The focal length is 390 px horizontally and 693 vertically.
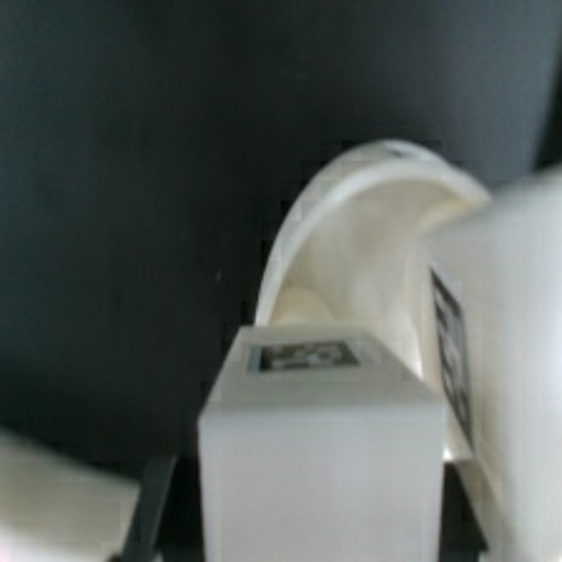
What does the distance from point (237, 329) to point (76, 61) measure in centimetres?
8.2

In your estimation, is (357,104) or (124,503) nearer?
(357,104)

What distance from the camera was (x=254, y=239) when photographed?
152 millimetres

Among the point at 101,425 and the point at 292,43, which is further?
the point at 101,425

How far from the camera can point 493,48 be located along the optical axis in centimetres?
13.8

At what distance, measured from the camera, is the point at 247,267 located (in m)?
0.154

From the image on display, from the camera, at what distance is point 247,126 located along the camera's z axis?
0.481 feet

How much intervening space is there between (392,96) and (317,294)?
4.9 cm

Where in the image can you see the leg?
[312,427]

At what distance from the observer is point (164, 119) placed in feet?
0.485

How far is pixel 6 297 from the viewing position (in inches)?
6.38

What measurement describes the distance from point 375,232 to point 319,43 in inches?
1.73

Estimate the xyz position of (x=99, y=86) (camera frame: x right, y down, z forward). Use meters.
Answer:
(-0.069, -0.040, 0.148)

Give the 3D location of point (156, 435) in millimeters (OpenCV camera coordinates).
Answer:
(-54, 38, 167)

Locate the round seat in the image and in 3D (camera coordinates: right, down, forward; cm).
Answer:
(365, 239), at (3.0, -0.8, 15.1)

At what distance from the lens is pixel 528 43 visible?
13.7 centimetres

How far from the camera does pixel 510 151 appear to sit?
0.467 ft

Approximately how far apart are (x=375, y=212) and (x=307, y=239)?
0.086ft
